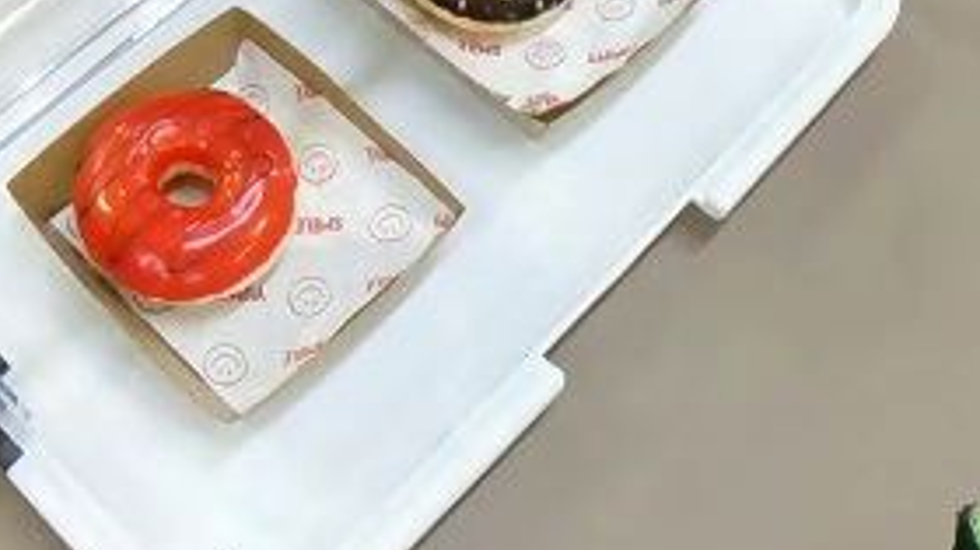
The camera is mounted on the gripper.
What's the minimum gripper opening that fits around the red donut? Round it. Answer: 0.09 metres
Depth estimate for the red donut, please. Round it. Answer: 0.48 metres
